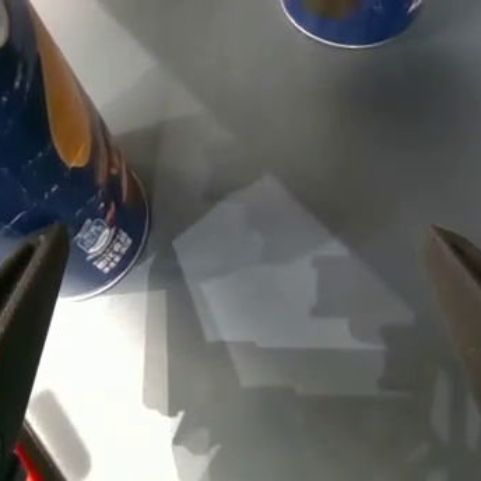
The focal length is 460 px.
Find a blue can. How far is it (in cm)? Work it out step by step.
Pixel: (348, 23)
Endpoints: (292, 23), (410, 23)
Apparent size = 410 - 292 = 118 px
Actual size: about 5.8 cm
Distance = focal length * actual size / apparent size = 460 * 5.8 / 118 = 22.6 cm
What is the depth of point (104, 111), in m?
0.225
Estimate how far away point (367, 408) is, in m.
0.176
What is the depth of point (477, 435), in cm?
17.1
